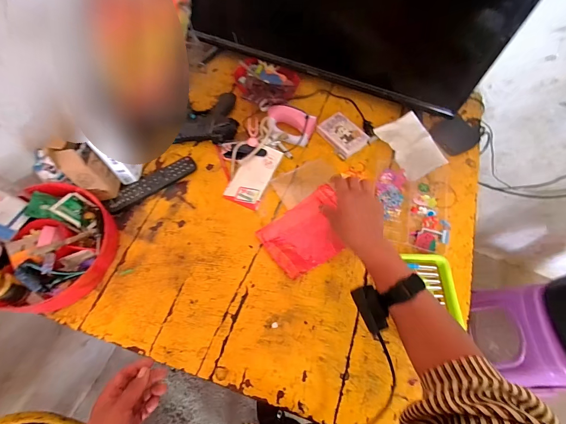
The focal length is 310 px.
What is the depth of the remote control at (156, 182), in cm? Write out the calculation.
Opposite edges: (107, 208), (194, 160)
Actual size across the view ≈ 21.6 cm
Size in the image = √((194 - 107)² + (208 - 160)²) = 99 px
Distance from the camera = focal length · actual size / size in the image = 310 · 21.6 / 99 = 67.6 cm
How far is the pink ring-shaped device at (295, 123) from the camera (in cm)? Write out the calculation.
Opposite edges: (266, 113), (314, 129)
Actual size across the view ≈ 12.0 cm
Size in the image = √((314 - 266)² + (129 - 113)²) = 51 px
Distance from the camera = focal length · actual size / size in the image = 310 · 12.0 / 51 = 72.9 cm
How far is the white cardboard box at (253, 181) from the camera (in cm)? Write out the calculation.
Opposite edges: (268, 146), (238, 203)
Actual size across the view ≈ 14.3 cm
Size in the image = √((268 - 238)² + (203 - 146)²) = 64 px
Distance from the camera = focal length · actual size / size in the image = 310 · 14.3 / 64 = 69.3 cm
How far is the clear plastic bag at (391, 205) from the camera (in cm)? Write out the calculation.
Opposite edges: (392, 166), (394, 243)
Actual size across the view ≈ 16.9 cm
Size in the image = √((394 - 392)² + (243 - 166)²) = 77 px
Distance from the camera = focal length · actual size / size in the image = 310 · 16.9 / 77 = 68.0 cm
